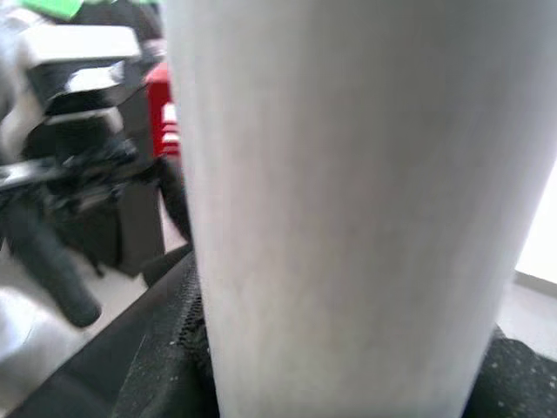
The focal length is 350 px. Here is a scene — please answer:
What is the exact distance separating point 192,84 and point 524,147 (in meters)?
0.046

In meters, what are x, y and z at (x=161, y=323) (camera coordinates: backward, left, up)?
(-0.066, 0.022, -0.022)

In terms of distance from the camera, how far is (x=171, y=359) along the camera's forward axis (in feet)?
0.202

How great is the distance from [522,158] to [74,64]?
16.1cm

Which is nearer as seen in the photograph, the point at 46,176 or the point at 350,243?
the point at 350,243

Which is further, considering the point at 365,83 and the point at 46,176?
the point at 46,176

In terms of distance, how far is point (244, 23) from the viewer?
0.043 meters

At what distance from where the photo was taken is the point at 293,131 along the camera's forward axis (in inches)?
1.79

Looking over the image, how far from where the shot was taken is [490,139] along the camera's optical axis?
1.76 inches

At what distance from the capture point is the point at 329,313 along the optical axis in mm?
54

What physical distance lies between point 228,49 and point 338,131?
18 mm

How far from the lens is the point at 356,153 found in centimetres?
4.5

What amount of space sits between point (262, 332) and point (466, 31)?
51 mm

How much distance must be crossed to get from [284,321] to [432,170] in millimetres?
32

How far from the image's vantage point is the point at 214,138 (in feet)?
0.166

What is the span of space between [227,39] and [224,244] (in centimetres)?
3.0

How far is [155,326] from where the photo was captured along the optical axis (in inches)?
2.62

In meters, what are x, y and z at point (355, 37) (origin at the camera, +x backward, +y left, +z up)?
(-0.041, -0.009, 0.019)

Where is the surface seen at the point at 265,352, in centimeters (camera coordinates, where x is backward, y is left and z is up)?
(-6.0, 0.2, -2.5)

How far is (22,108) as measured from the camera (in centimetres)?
15.4

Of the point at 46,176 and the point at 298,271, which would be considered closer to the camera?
the point at 298,271
